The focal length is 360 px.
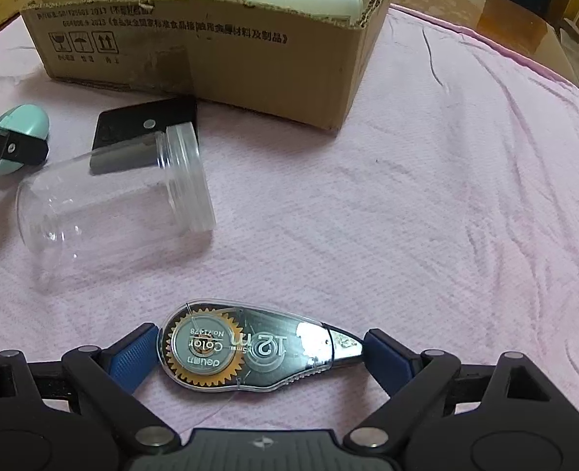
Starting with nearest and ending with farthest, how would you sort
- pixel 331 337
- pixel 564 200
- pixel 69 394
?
pixel 69 394 < pixel 331 337 < pixel 564 200

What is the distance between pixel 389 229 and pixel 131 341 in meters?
0.138

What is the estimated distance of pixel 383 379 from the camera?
11.9 cm

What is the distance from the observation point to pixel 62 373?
7.9 centimetres

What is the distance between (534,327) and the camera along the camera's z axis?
165 millimetres

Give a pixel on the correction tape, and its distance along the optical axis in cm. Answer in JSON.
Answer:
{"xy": [256, 353], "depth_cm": 12.9}

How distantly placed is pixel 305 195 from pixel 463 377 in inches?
5.18

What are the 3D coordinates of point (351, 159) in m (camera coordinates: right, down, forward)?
(0.037, -0.045, 0.211)

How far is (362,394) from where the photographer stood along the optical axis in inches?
5.81

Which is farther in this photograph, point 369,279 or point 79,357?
point 369,279

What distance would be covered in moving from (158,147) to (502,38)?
424 mm

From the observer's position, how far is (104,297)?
0.160 metres

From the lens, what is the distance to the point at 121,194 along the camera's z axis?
0.147 meters

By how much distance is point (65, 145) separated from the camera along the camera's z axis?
0.205 metres

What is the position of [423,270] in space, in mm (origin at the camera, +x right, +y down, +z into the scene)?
(70, 18, 179)

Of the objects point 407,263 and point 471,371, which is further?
point 407,263

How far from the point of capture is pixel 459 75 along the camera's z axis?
0.887ft

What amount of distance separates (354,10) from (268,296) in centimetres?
19.4
